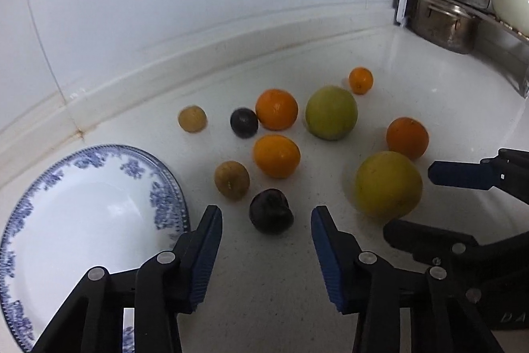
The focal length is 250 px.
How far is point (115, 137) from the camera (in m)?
0.238
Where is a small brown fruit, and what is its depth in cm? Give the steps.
Pixel: (231, 180)
Opposite edges: (218, 165), (246, 193)
Span in pixels = sqrt((246 - 218)^2 + (193 - 165)^2) = 40 px
Physical span ≈ 2.8 cm
Distance = focal length * physical span / span in pixels = 250 * 2.8 / 40 = 17.5 cm
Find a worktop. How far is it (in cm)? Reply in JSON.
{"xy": [261, 310], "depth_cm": 12.3}
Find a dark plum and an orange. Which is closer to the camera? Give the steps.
Dark plum: at (271, 210), depth ≈ 15.0 cm
Orange: at (276, 156), depth ≈ 18.1 cm
Comparison: 15.0 < 18.1
Answer: dark plum
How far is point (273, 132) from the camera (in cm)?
23.4
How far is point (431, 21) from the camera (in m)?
0.420
